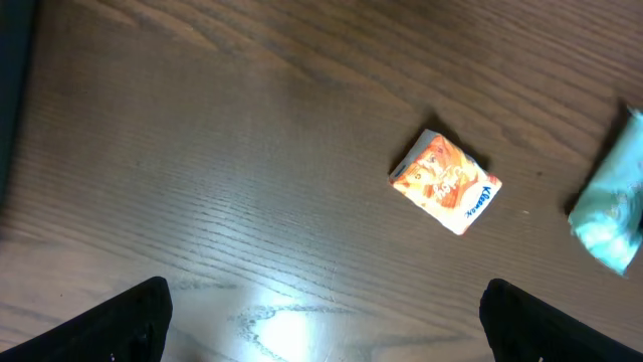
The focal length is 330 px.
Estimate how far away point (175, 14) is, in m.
0.24
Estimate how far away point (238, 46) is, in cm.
24.9
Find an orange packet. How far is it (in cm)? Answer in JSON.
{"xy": [445, 181], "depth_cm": 24.7}
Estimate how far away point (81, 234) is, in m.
0.26
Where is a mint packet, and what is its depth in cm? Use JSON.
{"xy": [613, 207], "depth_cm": 27.9}
